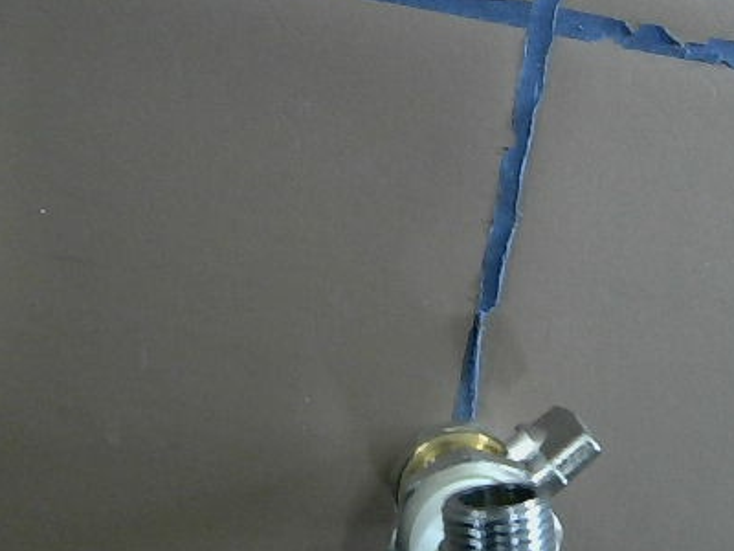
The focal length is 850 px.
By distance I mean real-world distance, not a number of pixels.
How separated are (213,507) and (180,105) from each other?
137 mm

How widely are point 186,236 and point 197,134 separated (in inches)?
1.39

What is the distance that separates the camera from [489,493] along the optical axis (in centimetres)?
18.7

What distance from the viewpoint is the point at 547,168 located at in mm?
289

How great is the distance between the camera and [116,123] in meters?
0.30

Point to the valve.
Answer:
(432,504)

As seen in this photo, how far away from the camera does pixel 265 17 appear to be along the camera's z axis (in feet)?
0.97

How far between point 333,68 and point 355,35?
1.4 centimetres

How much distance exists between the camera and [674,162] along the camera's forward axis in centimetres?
28.6

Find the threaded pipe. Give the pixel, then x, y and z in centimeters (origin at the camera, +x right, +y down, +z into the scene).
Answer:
(501, 535), at (2.8, 5.3, 17.6)

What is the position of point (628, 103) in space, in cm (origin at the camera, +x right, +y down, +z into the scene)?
(9.1, -6.0, 28.7)

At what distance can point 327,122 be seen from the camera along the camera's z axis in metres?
0.29

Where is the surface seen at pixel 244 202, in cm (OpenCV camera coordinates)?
(-4.2, -2.5, 29.6)

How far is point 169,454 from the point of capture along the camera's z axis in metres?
0.30

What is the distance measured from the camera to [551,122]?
289 millimetres

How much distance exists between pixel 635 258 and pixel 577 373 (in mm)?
45
